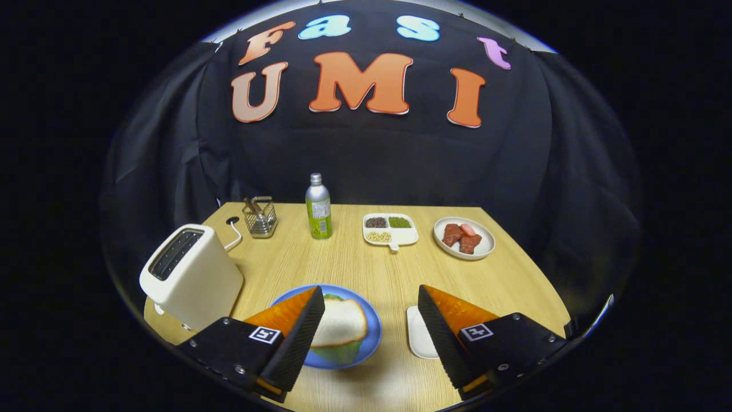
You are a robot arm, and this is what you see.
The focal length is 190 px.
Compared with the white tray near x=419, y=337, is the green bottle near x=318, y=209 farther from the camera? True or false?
true
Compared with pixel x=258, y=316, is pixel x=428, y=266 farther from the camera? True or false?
true
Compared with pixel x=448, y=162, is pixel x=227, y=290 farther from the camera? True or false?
false
